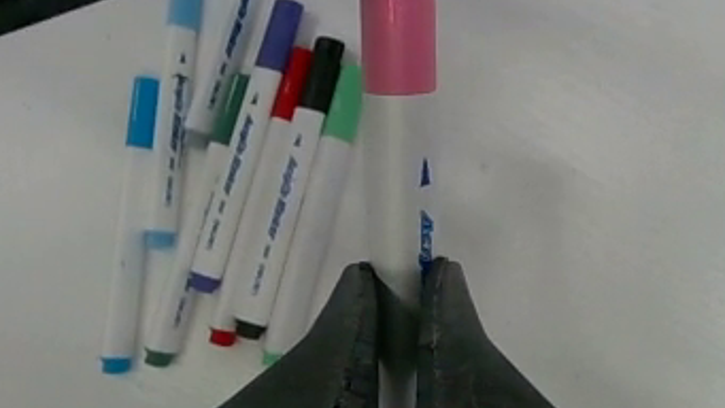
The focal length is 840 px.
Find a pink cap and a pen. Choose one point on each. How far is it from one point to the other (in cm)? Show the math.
Pink cap: at (398, 9), depth ≈ 13.0 cm
Pen: at (398, 200), depth ≈ 13.5 cm
Gap across the image ≈ 3.0 cm
Depth gap = 13.5 - 13.0 = 0.5 cm
Total distance = sqrt(gap across the image^2 + depth gap^2) = sqrt(3.0^2 + 0.5^2) = 3.0 cm
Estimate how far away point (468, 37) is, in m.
0.33
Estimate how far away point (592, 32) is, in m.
0.32
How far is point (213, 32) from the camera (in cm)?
34.9
